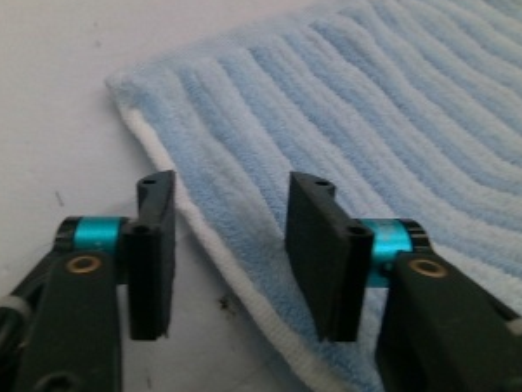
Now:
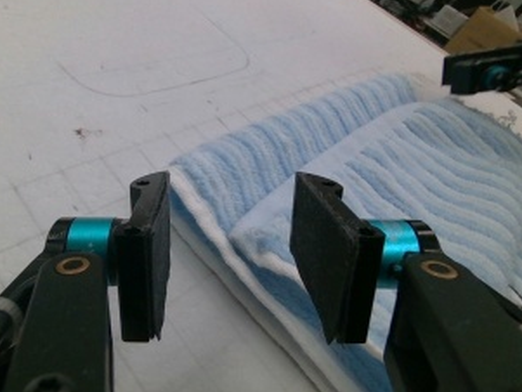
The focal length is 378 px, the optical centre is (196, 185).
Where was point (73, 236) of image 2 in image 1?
on the gripper
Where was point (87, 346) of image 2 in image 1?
on the gripper
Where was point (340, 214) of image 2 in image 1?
on the gripper
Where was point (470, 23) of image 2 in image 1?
out of view
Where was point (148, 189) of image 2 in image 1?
on the gripper
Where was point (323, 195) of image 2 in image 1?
on the gripper
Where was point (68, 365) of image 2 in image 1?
on the gripper
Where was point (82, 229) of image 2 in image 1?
on the gripper
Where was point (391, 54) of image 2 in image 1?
out of view
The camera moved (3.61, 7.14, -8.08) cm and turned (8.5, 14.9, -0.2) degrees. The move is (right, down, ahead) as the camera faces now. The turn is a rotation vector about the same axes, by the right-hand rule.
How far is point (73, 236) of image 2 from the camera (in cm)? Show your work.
Match in image 1: it moves with the camera, so can't triangulate
Estimated depth ≈ 7.8 cm
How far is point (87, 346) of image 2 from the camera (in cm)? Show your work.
Match in image 1: it moves with the camera, so can't triangulate
Estimated depth ≈ 5.0 cm
